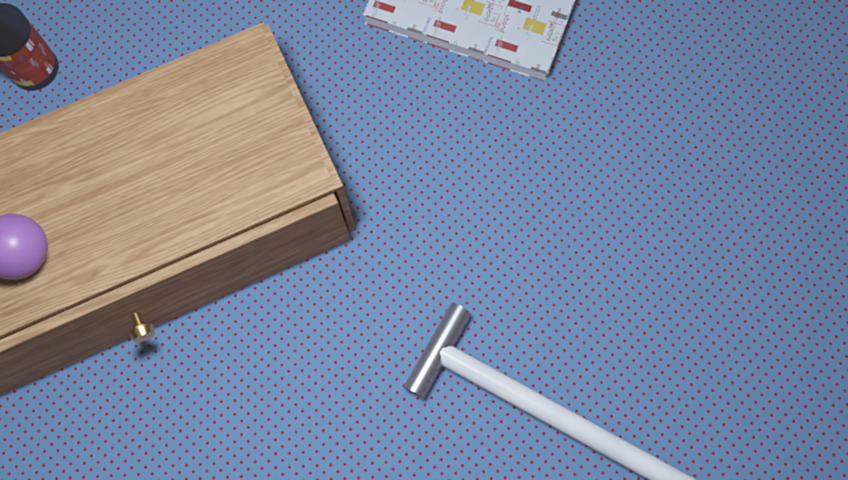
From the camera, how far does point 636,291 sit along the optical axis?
1.26 m

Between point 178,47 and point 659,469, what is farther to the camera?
point 178,47

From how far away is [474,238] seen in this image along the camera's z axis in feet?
4.20

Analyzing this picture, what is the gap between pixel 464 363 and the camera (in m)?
1.21

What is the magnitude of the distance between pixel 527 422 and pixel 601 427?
0.269ft

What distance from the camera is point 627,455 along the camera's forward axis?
1.18 metres

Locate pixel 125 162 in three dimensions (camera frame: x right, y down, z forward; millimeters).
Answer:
(-317, -82, 1159)

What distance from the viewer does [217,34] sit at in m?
1.37

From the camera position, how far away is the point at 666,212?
4.206ft

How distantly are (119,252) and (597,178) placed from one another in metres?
0.56

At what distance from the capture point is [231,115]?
1171mm

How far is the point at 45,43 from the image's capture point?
1327mm

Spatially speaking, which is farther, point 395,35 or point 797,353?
point 395,35

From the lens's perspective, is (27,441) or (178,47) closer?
(27,441)

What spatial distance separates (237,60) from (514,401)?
0.48 meters

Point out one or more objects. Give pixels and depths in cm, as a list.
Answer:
- hammer (525, 398): 119.9 cm

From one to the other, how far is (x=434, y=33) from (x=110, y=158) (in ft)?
1.39

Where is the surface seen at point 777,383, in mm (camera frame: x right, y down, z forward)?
(395, 160, 1219)
